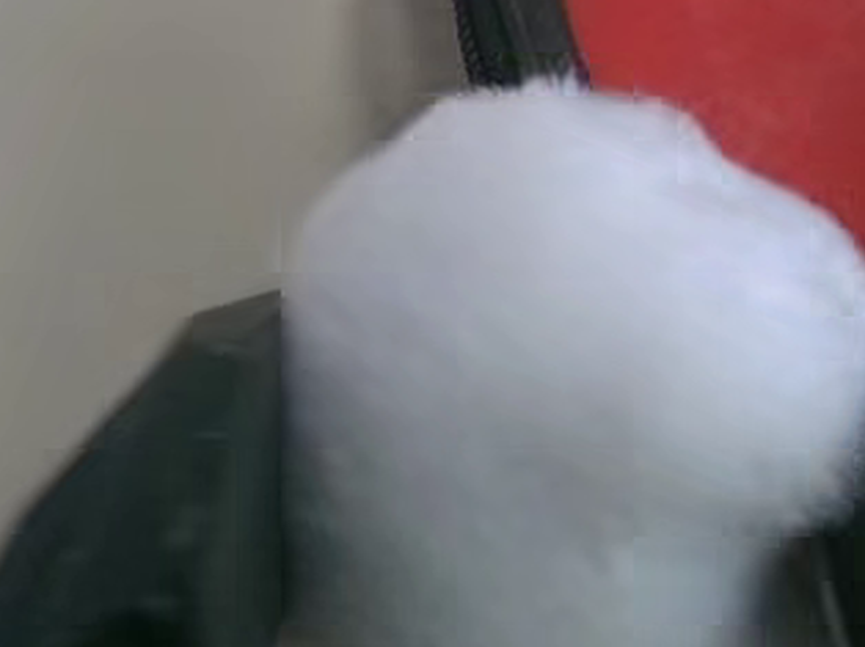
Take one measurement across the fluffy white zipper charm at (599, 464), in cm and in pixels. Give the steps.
Physical size ≈ 4.1 cm
Edges: (292, 428), (853, 494)
Apparent size = sqrt((853 - 292)^2 + (494 - 428)^2) = 565 px
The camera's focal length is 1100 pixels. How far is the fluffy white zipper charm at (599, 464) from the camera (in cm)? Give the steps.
Distance = focal length * physical size / apparent size = 1100 * 4.1 / 565 = 8.0 cm
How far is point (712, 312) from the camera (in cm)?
7.5
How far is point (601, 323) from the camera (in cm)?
7.5
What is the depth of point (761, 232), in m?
0.08
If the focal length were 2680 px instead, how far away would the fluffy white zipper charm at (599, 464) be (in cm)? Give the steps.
Distance = focal length * physical size / apparent size = 2680 * 4.1 / 565 = 19.4 cm
